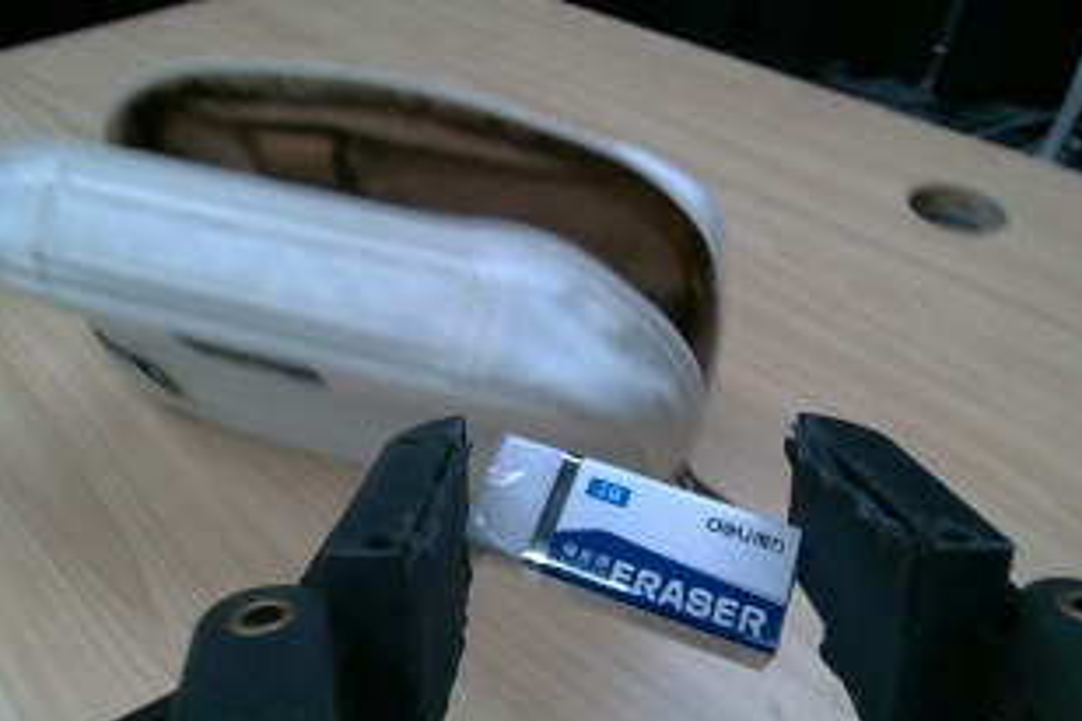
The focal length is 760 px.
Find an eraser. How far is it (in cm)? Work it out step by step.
Position in the image: (660, 554)
Opposite edges: (477, 497), (786, 600)
Apparent span = sqrt((786 - 477)^2 + (600 - 497)^2) = 326 px
Actual span ≈ 3.8 cm
Distance = focal length * actual span / apparent span = 760 * 3.8 / 326 = 8.9 cm
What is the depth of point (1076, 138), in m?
1.851
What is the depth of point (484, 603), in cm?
22.9
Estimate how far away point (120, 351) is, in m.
0.243
